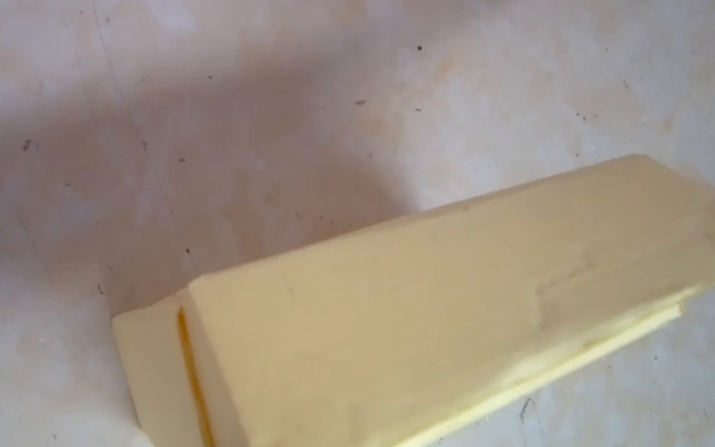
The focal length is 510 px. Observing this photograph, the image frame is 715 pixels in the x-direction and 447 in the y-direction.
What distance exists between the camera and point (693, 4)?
0.421 m

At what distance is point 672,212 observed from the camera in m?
0.156

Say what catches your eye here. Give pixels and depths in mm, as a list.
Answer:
- box (412, 343): 105 mm

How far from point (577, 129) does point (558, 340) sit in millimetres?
245

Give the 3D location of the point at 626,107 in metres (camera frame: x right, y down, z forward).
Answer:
(0.158, -0.068, 0.362)

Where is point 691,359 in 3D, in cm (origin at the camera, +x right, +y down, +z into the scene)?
(19.0, 7.4, 36.1)

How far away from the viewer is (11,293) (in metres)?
0.160

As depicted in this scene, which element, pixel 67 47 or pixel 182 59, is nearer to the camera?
pixel 67 47

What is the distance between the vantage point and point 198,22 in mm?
211

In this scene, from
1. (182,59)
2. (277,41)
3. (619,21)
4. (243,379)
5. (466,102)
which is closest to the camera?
(243,379)

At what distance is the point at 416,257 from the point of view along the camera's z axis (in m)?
0.118

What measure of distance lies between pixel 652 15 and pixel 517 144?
0.534 ft

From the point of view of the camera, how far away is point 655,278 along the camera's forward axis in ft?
0.448

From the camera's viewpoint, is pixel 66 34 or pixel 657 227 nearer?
pixel 657 227

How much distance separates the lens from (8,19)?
0.168 m

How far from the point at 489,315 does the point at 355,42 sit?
175mm

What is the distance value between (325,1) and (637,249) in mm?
171

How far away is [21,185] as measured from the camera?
0.165 m
